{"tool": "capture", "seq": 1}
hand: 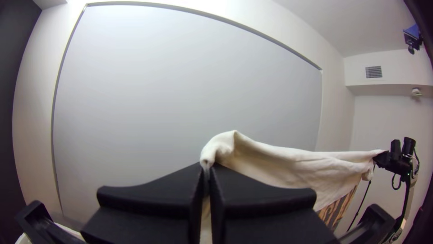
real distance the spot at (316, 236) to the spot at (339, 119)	52 centimeters
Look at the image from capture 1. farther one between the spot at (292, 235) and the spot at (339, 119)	the spot at (339, 119)
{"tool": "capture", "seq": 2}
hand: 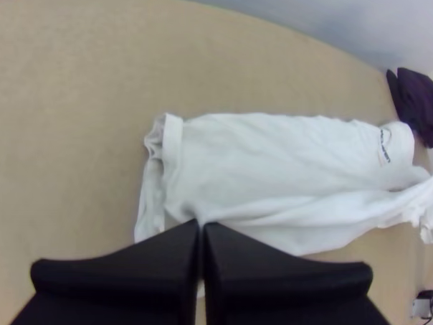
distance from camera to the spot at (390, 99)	55 centimeters
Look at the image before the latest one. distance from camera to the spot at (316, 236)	3 centimeters
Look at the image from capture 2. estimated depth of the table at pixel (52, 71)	21 centimeters
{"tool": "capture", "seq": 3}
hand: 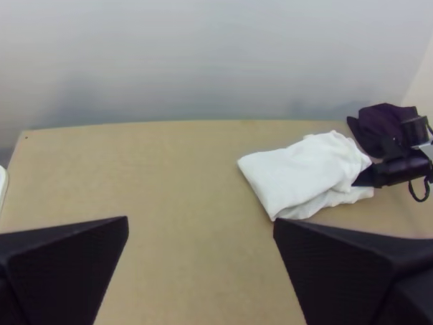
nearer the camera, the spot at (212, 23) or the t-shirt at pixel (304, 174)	the t-shirt at pixel (304, 174)
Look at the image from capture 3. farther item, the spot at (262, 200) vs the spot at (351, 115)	the spot at (351, 115)
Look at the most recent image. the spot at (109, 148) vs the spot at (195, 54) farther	the spot at (195, 54)
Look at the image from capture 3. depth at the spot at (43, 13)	41 centimeters
